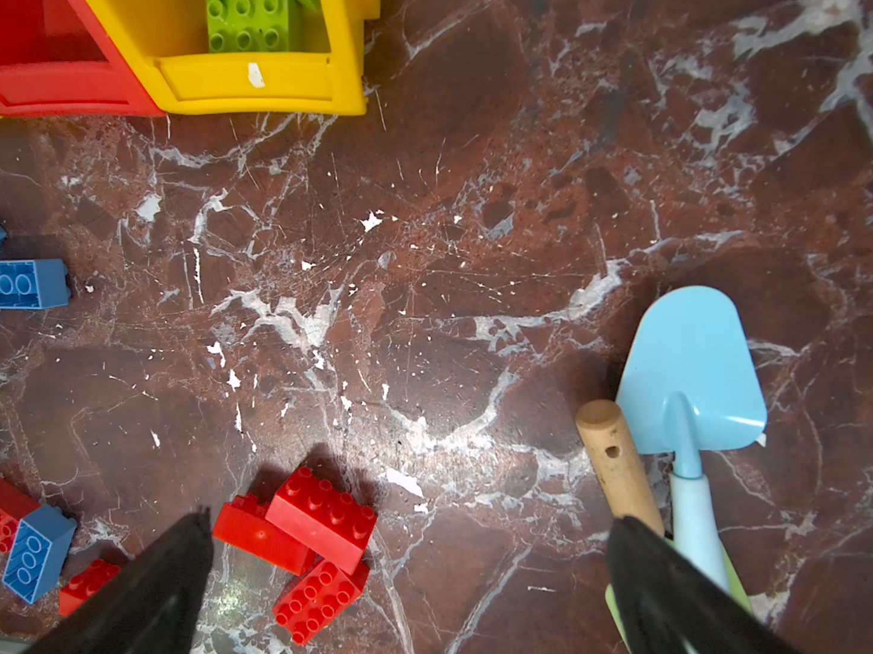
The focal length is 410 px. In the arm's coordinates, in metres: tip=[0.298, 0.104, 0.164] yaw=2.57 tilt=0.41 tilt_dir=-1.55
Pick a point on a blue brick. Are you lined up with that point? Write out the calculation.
Blue brick: at (45, 530)
Spot straight below the gripper: (459, 356)
Gap right in the image ≈ -0.315 m
Gap up in the image ≈ -0.142 m
Image right, in the arm's axes = (cos(yaw), sin(yaw)) = (cos(2.57), sin(2.57)) = (-0.841, 0.541)
Image up, in the arm's axes = (-sin(yaw), cos(yaw)) = (-0.541, -0.841)
Move = gap right × image right + gap up × image up = -0.315 × (-0.841, 0.541) + (-0.142) × (-0.541, -0.841) = (0.342, -0.051) m
New position = tip + move = (0.298, 0.104) + (0.342, -0.051) = (0.640, 0.053) m
Length of the move = √(0.342² + (-0.051)²) = 0.346 m
Lined up (within 0.02 m)? 0.346 ≥ 0.02, so no
